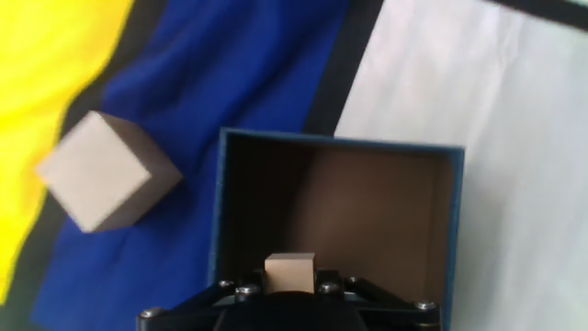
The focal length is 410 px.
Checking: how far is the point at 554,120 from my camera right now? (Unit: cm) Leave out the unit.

32.4

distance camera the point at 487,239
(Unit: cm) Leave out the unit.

32.6

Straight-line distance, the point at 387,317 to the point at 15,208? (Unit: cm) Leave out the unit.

34.5

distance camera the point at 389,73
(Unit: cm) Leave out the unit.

33.5

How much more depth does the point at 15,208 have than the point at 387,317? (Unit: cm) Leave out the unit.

22.4

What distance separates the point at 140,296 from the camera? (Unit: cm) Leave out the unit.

34.1

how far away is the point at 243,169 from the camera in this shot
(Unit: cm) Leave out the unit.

31.8

